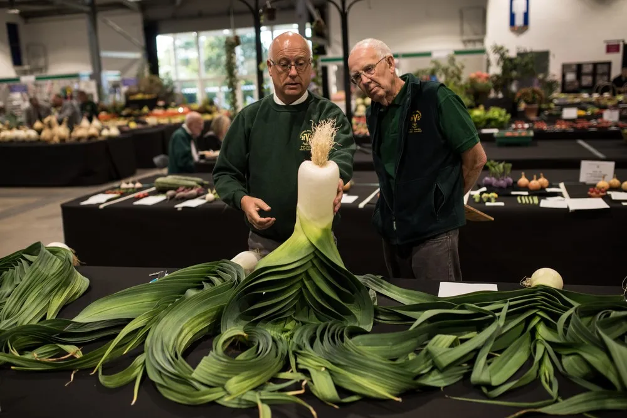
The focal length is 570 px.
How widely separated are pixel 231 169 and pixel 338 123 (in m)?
0.46

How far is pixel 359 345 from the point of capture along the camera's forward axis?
1.38m

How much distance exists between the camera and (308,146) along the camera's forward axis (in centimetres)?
221

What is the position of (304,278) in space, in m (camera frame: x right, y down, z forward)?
(-0.02, 0.19, 1.54)

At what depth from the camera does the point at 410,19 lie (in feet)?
49.5

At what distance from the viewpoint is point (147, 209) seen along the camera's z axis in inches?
153

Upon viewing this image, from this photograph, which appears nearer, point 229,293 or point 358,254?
point 229,293

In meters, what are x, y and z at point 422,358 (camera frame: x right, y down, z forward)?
(0.24, 0.33, 1.28)

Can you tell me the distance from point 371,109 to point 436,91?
28 cm

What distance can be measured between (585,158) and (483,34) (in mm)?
11225

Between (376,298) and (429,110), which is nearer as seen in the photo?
(376,298)

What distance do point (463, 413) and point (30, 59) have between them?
20013 millimetres

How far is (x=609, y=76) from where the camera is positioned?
36.7 feet

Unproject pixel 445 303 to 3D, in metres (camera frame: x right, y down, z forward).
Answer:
(0.35, 0.25, 1.51)

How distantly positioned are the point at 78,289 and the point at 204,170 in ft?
12.1

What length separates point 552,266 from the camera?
3242 millimetres

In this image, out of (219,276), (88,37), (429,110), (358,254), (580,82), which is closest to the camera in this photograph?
(219,276)

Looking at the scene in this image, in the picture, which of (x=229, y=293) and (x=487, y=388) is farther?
(x=229, y=293)

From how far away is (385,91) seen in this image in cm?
218

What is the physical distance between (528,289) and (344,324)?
0.51m

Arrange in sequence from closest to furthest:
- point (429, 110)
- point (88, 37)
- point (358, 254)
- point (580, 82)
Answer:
point (429, 110) → point (358, 254) → point (580, 82) → point (88, 37)

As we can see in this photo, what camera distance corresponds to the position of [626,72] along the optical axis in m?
9.27

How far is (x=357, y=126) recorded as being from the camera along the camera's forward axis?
21.7ft
